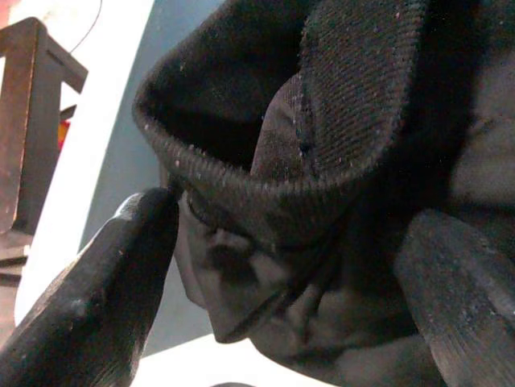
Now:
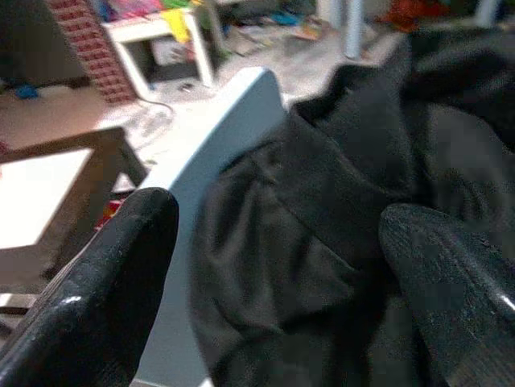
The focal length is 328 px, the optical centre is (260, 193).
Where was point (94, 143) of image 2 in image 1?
[7, 46]
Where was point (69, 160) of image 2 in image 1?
out of view
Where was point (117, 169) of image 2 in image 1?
[56, 80]
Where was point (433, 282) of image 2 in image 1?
on the gripper
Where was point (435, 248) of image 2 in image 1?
on the gripper
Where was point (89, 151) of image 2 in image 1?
[6, 60]
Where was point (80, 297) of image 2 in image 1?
on the gripper
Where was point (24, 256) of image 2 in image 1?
out of view
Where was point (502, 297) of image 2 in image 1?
on the gripper
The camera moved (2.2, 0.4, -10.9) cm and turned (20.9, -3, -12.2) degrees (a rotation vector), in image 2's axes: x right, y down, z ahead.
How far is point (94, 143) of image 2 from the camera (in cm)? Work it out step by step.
Same point in image 1: (7, 46)
Lens distortion: small
With the camera's turn undone = (7, 46) rotated by (-20.9, 3, 12.2) degrees = (78, 136)
Parallax in x = 78 - 94 = -16 px
Pixels from centre = 78 - 260 = -182 px
Depth = (focal length × move right - pixels from centre × move ahead) / parallax = (328 × 2.2 - (-182) × (-10.9)) / (-16) = (721.6 - 1983.8) / (-16) = -1262.2 / (-16) = 78.9 cm
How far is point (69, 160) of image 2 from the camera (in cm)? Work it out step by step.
Same point in image 1: out of view, so can't triangulate
Depth ≈ 76.9 cm
